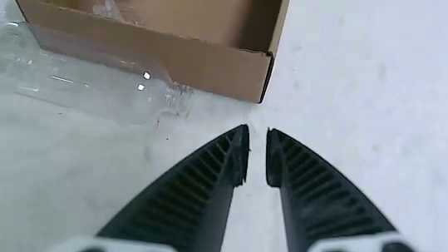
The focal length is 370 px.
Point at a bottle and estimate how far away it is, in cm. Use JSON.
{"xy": [119, 88], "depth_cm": 23.9}
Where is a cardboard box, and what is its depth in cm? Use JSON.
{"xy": [211, 27], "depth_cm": 27.4}
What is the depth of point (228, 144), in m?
0.13
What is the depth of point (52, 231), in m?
0.19
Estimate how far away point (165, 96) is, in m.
0.24
